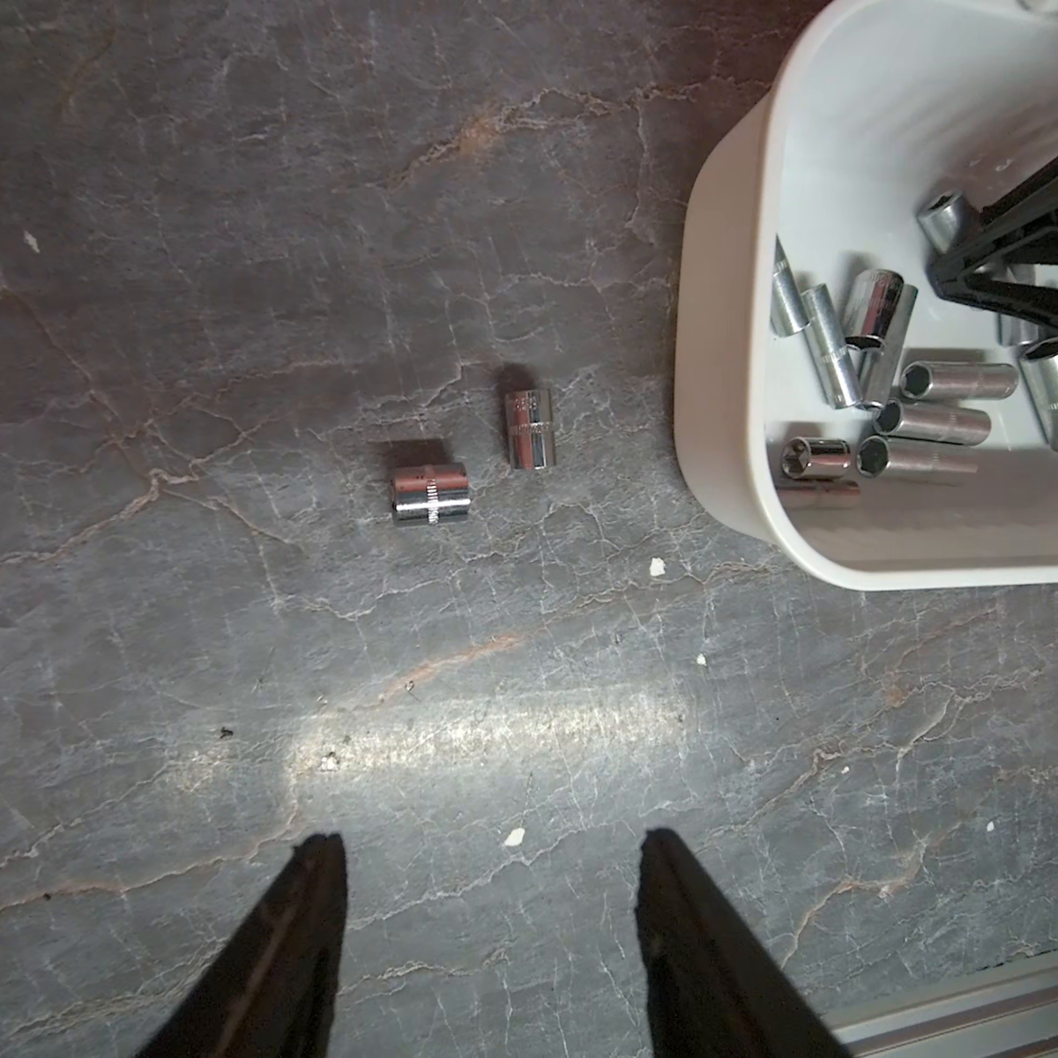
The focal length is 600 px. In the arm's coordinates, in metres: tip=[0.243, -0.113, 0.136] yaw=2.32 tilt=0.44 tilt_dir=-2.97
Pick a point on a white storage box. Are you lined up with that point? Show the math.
White storage box: at (928, 97)
Spot straight below the gripper: (405, 633)
Gap right in the picture ≈ 0.185 m
Gap up in the picture ≈ 0.179 m
Picture right, in the arm's axes = (cos(yaw), sin(yaw)) = (cos(2.32), sin(2.32)) = (-0.681, 0.732)
Picture up, in the arm's axes = (-sin(yaw), cos(yaw)) = (-0.732, -0.681)
Move = gap right × picture right + gap up × picture up = 0.185 × (-0.681, 0.732) + 0.179 × (-0.732, -0.681) = (-0.257, 0.014) m
Goal = tip + move = (0.243, -0.113) + (-0.257, 0.014) = (-0.014, -0.099) m
Distance to move = √((-0.257)² + 0.014²) = 0.257 m
Lined up (within 0.02 m)? 0.257 ≥ 0.02, so no
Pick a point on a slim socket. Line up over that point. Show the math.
Slim socket: at (834, 365)
Spot straight below the gripper: (405, 633)
Gap right in the picture ≈ 0.174 m
Gap up in the picture ≈ 0.093 m
Picture right, in the arm's axes = (cos(yaw), sin(yaw)) = (cos(2.32), sin(2.32)) = (-0.681, 0.732)
Picture up, in the arm's axes = (-sin(yaw), cos(yaw)) = (-0.732, -0.681)
Move = gap right × picture right + gap up × picture up = 0.174 × (-0.681, 0.732) + 0.093 × (-0.732, -0.681) = (-0.187, 0.064) m
Goal = tip + move = (0.243, -0.113) + (-0.187, 0.064) = (0.056, -0.049) m
Distance to move = √((-0.187)² + 0.064²) = 0.198 m
Lined up before the move (within 0.02 m)? 0.198 ≥ 0.02, so no
